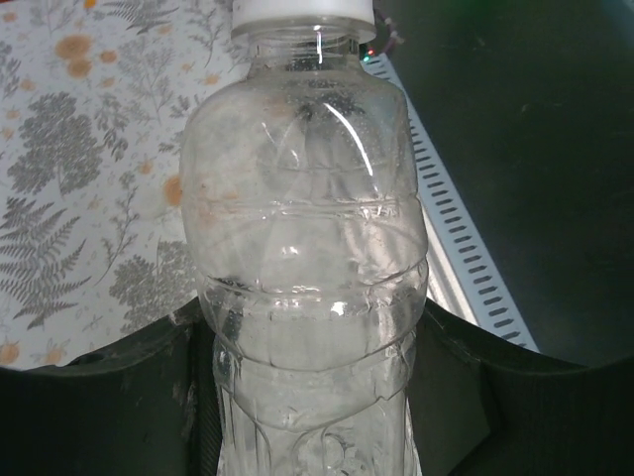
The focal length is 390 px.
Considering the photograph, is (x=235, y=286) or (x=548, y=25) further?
(x=548, y=25)

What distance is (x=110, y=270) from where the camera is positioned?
1.264ft

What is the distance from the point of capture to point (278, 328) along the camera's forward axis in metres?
0.074

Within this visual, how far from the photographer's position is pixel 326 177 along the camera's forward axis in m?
0.072

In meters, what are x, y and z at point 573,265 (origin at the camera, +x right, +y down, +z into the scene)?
(0.254, 0.026, 0.375)

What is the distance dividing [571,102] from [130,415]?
54.7 centimetres

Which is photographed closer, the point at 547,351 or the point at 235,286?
the point at 235,286

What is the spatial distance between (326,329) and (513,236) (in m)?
0.374

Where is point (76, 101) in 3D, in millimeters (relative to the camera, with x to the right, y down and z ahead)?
(-291, -169, 473)

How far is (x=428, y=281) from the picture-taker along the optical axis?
37.4 cm

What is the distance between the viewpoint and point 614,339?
0.347 meters

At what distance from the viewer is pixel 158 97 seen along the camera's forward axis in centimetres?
47.1

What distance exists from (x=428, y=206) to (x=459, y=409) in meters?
0.343

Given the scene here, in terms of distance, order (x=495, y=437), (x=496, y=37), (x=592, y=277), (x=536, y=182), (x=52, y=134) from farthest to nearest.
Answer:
(x=496, y=37)
(x=52, y=134)
(x=536, y=182)
(x=592, y=277)
(x=495, y=437)

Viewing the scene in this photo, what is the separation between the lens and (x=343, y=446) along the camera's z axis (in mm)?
85

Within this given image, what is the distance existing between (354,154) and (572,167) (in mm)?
446

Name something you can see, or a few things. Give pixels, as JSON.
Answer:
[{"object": "clear bottle", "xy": [307, 248]}]

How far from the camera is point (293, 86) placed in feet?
0.251
